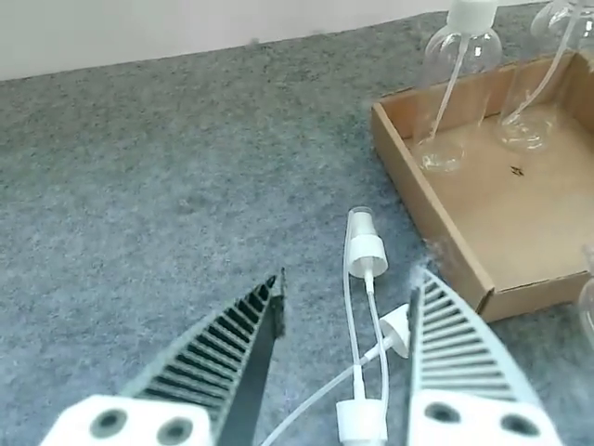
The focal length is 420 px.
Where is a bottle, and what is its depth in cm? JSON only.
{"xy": [465, 48], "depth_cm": 22.2}
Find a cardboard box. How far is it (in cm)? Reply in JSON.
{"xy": [506, 222], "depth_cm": 26.2}
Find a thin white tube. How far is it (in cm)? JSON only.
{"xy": [574, 18], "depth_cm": 22.4}
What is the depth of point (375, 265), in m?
0.24
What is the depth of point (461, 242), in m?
0.21
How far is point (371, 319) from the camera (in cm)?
23.6
